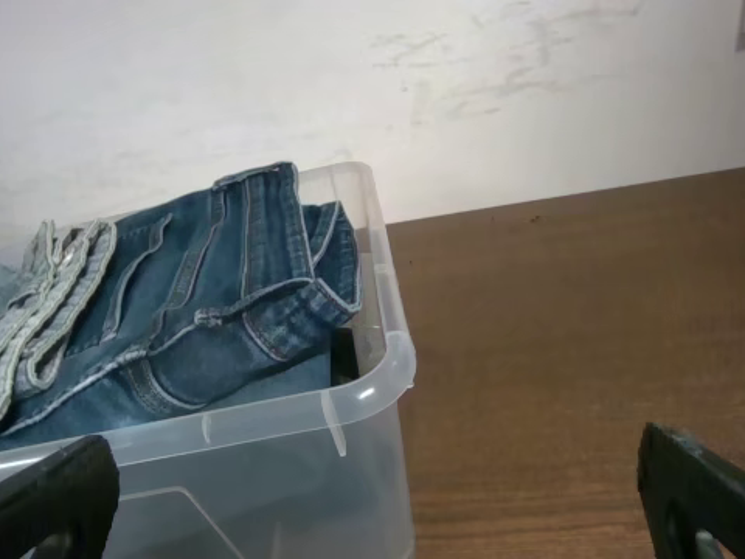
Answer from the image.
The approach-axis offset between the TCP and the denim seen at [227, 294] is 16.4 centimeters.
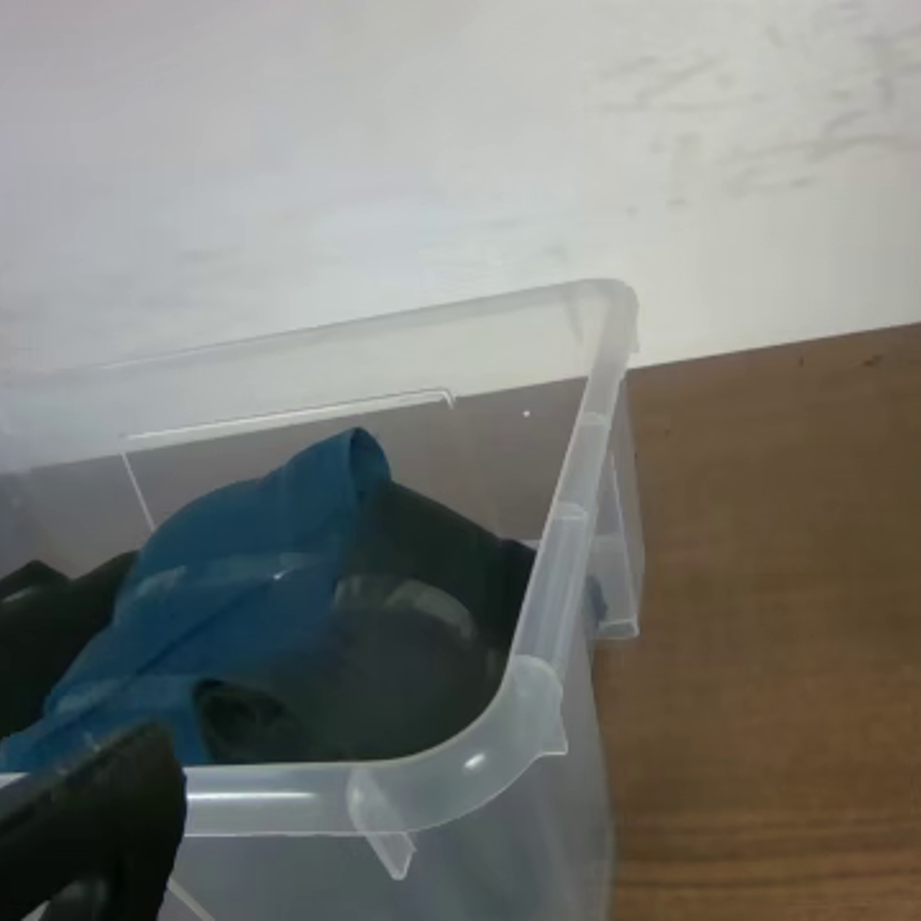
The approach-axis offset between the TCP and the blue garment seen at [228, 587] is 21.0 centimeters.
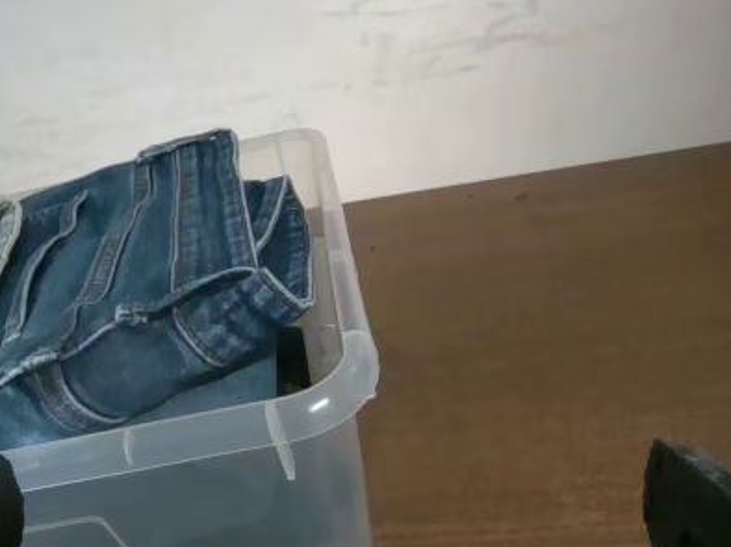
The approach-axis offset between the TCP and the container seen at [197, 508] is 9.2 centimeters.
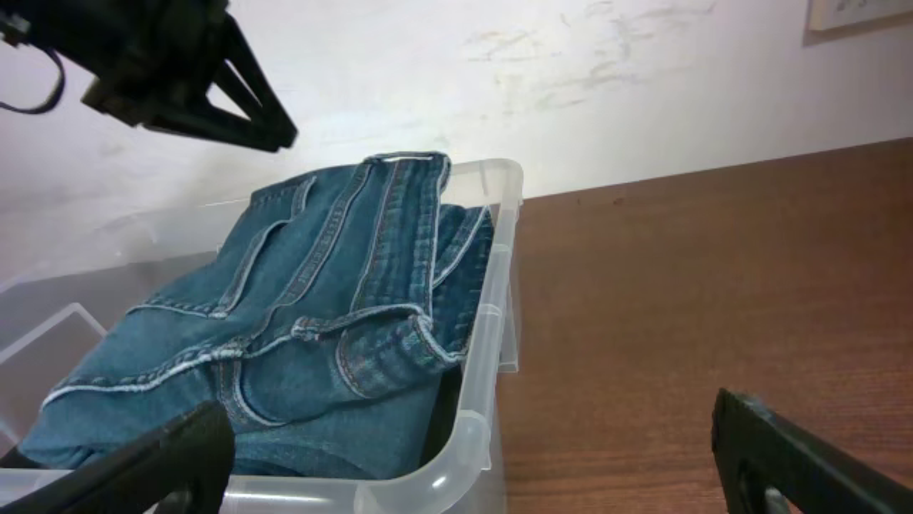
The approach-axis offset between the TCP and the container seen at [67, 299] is 27.1 centimeters.
